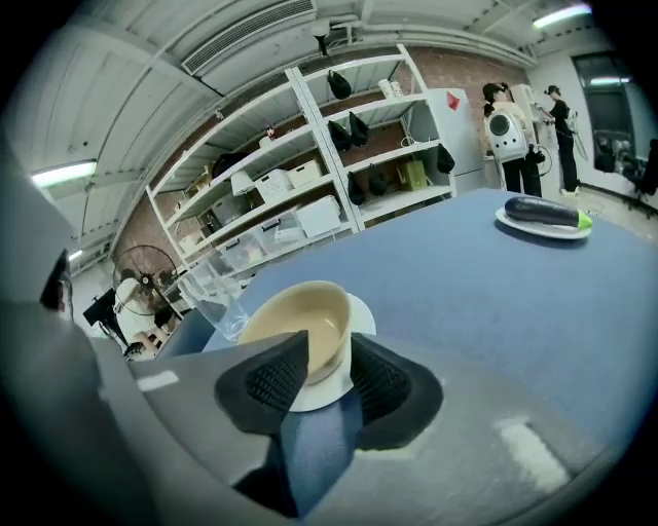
**Question:** Is it the point at (218, 346) or the point at (251, 167) that's closer to the camera? Tell me briefly.
**Answer:** The closer one is the point at (218, 346).

**Question:** Is it the point at (309, 186) or the point at (361, 293) that's closer to the camera? Tell me briefly.
**Answer:** The closer one is the point at (361, 293).

**Question:** Is it the point at (428, 269) or the point at (258, 305) that's closer to the camera? Tell me briefly.
**Answer:** The closer one is the point at (428, 269).

**Question:** Report the point-to-point distance between the point at (258, 305) and the point at (361, 293). No need to be exact. Tell me briefly.
**Answer:** I get 21 centimeters.

**Question:** How far from the camera would you say the point at (206, 310) is? No need to be exact. Tell me briefly.
**Answer:** 19 centimeters.

